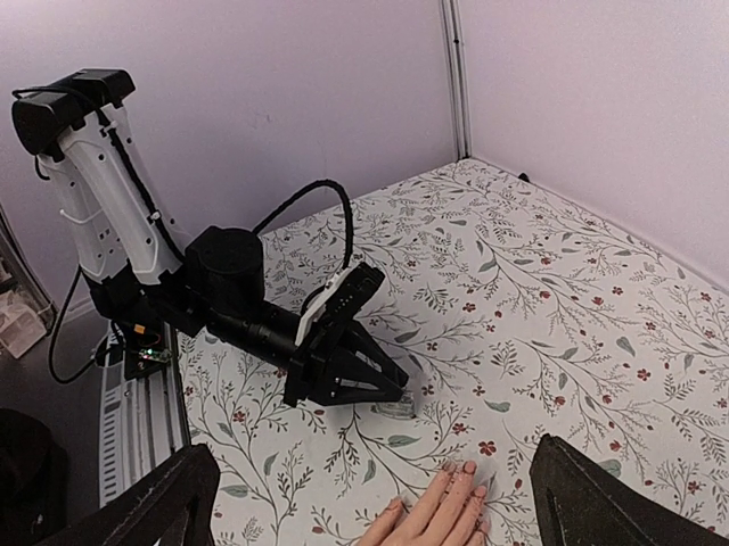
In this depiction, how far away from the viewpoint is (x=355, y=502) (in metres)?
0.31

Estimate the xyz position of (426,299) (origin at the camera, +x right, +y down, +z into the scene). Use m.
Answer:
(0.080, 0.038, 0.511)

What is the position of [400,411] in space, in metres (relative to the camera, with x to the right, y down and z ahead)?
(0.035, 0.145, 0.382)

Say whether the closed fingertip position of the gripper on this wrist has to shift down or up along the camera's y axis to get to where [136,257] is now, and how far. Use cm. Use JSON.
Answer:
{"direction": "up", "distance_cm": 6.5}

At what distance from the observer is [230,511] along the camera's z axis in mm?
313

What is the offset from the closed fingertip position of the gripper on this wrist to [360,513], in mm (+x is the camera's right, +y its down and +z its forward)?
(-6, 165, 207)

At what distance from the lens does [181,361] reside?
492mm

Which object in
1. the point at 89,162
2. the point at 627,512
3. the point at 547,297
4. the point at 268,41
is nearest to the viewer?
the point at 627,512

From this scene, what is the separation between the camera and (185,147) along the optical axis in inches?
25.18

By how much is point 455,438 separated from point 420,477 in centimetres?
5.2

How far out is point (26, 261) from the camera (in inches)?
22.60

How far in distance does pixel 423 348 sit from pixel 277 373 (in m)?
0.18

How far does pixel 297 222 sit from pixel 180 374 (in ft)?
1.25

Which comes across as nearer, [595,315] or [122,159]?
[122,159]

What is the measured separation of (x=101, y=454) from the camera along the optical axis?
1.221 feet

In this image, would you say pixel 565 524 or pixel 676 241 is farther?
pixel 676 241

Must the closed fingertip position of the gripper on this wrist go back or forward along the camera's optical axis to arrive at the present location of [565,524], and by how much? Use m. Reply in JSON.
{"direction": "back", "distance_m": 0.020}

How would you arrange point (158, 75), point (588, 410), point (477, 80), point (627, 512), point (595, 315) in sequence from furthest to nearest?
point (477, 80) > point (158, 75) > point (595, 315) > point (588, 410) > point (627, 512)

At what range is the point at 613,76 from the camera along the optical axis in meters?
0.47

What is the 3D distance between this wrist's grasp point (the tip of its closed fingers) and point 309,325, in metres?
0.24

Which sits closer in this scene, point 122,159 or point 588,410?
point 122,159

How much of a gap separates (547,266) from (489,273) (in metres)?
0.09

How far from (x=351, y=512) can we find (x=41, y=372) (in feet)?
1.99

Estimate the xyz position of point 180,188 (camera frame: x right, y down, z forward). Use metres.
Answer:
(-0.353, -0.157, 0.670)

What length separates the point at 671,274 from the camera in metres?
0.45

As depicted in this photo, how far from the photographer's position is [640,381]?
1.107ft

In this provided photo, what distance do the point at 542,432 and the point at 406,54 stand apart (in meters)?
0.75
